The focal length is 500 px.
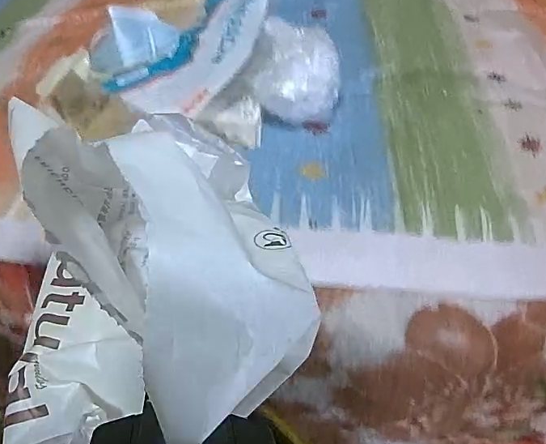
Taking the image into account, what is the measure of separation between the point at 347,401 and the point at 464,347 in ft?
0.36

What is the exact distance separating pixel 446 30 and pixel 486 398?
40.2 centimetres

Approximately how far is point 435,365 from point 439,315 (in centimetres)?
4.2

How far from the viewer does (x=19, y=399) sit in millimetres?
126

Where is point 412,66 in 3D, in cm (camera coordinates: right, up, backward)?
(14.6, 15.8, -48.0)

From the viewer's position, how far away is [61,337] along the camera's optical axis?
0.450 ft

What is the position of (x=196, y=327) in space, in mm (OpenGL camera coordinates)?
(-15, -21, -95)

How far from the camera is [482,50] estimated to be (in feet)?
1.64

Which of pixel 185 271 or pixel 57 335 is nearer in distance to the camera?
pixel 185 271

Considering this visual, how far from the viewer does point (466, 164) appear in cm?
37.2

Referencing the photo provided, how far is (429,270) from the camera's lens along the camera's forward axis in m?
0.31

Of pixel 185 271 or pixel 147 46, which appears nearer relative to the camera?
pixel 185 271

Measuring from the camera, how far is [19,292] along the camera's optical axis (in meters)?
0.35

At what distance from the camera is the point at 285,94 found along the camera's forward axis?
37.5 cm

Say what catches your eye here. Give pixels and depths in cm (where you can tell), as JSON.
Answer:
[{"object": "clear plastic wad", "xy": [299, 70]}, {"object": "white paper bag", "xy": [184, 301], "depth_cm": 9.6}]

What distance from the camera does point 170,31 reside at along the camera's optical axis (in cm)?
50.4

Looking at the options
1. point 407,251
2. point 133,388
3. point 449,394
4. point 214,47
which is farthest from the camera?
point 214,47

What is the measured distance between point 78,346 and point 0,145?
1.284 ft
